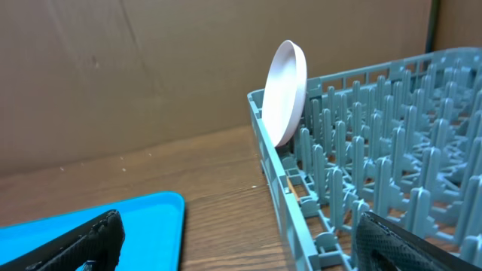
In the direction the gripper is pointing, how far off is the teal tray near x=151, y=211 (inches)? 9.3 inches along the approach axis.
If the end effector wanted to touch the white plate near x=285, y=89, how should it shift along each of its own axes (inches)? Go 3.3 inches right, 1.7 inches down and 14.9 inches forward.
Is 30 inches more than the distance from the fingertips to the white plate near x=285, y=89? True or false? true
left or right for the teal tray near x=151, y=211 I'm going with left.
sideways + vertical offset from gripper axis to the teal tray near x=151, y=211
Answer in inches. The alignment correction needed for the teal tray near x=151, y=211 in the tool frame is 5.7 inches left and 8.3 inches down.
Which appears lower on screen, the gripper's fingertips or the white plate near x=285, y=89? In the photo, the gripper's fingertips appear lower than the white plate near x=285, y=89.
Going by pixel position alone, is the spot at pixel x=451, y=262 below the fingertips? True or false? True.
